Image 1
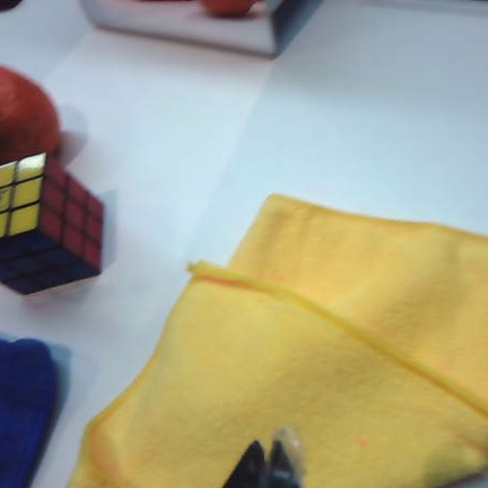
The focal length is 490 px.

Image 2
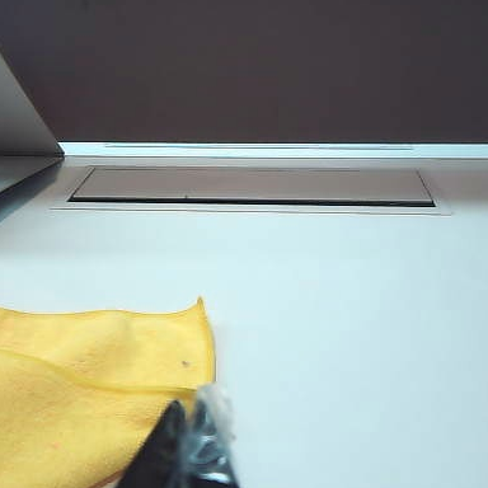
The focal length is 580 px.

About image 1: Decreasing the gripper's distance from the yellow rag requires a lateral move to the right.
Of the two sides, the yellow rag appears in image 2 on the left.
